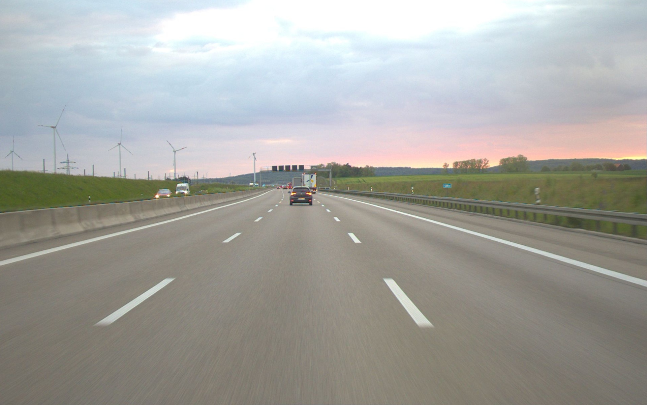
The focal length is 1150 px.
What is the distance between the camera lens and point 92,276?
18444 mm

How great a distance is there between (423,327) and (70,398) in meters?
5.02

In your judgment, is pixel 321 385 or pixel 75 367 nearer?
pixel 321 385

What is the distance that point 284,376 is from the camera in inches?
361

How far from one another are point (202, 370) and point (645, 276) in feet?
37.0

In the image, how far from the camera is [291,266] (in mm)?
20935

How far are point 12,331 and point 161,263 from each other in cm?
960

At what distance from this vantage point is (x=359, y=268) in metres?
20.5

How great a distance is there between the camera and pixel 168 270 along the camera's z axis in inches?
771

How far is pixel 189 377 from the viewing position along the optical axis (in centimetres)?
904

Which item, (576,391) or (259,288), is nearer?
(576,391)

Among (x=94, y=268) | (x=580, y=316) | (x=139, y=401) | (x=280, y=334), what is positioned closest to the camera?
(x=139, y=401)

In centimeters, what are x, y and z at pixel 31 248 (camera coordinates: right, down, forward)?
(-638, 110, 2541)

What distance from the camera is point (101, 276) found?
18471 millimetres

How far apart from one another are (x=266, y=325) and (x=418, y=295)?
13.3 feet

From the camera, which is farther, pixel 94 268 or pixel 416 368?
pixel 94 268

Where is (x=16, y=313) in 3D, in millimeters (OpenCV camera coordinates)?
(-3567, 1329, 13520)

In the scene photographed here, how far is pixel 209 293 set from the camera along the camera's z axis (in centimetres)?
1604

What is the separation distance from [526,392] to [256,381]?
6.73ft

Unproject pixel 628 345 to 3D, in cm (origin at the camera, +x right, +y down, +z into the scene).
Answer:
(292, 138, 1096)

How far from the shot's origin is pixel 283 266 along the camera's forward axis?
826 inches

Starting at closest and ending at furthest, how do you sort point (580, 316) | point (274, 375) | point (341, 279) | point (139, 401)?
point (139, 401)
point (274, 375)
point (580, 316)
point (341, 279)

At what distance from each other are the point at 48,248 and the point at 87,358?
16.1 metres
